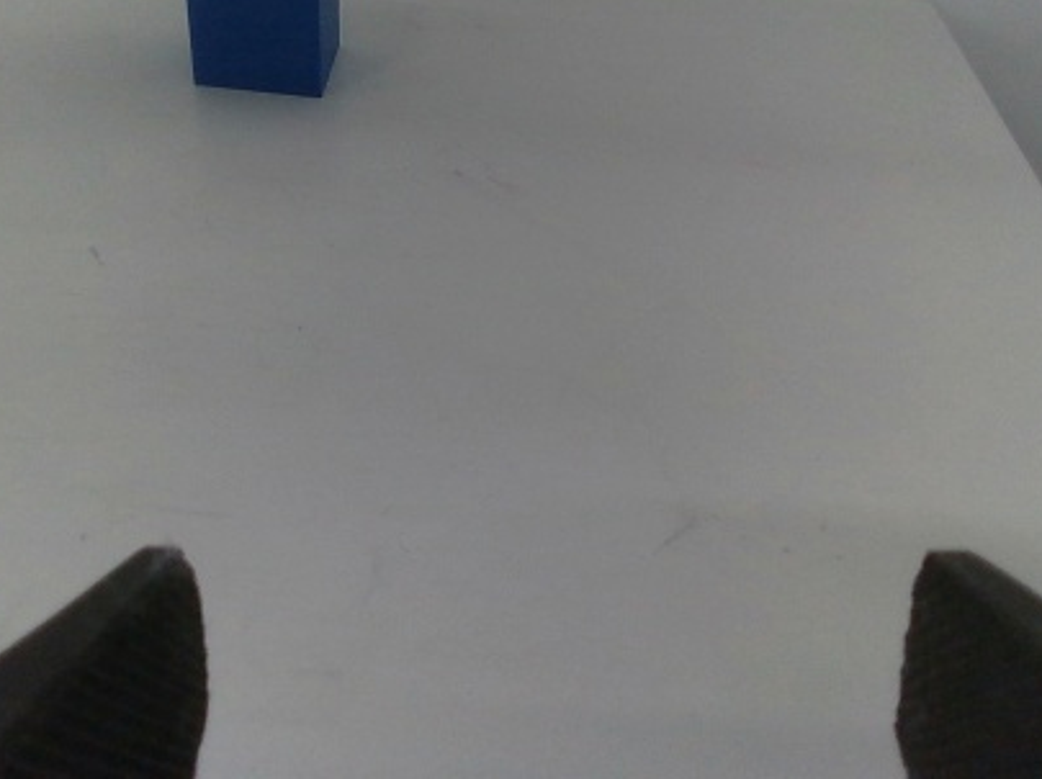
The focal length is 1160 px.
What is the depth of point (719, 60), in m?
0.543
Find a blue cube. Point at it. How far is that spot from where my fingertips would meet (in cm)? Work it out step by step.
Where the fingertips would meet: pixel (553, 635), depth ≈ 11.9 cm
Blue cube: pixel (258, 6), depth ≈ 44.9 cm
Forward = object depth - fingertip depth = 44.9 - 11.9 = 33.0 cm
Right of the fingertips ≈ -9.3 cm
Down from the fingertips ≈ -15.4 cm
Straight-line distance = sqrt(forward^2 + right^2 + down^2) = sqrt(33.0^2 + (-9.3)^2 + (-15.4)^2) = 37.6 cm
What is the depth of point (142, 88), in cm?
46.8
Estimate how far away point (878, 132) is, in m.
0.501
